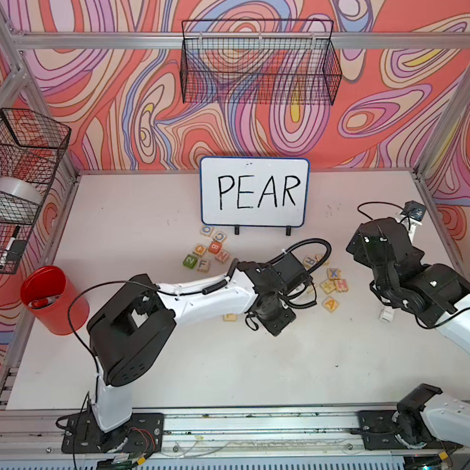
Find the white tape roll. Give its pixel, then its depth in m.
(9, 198), 0.712 m
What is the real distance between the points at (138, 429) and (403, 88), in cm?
109.0
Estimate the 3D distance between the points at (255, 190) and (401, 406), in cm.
59.0
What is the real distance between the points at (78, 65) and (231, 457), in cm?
99.8
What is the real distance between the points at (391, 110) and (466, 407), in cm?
80.6
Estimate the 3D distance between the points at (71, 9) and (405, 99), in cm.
92.8
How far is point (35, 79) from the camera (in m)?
0.99
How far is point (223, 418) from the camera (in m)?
0.78
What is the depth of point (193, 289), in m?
0.54
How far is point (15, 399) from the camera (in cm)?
81.5
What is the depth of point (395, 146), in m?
1.20
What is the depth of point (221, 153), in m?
1.21
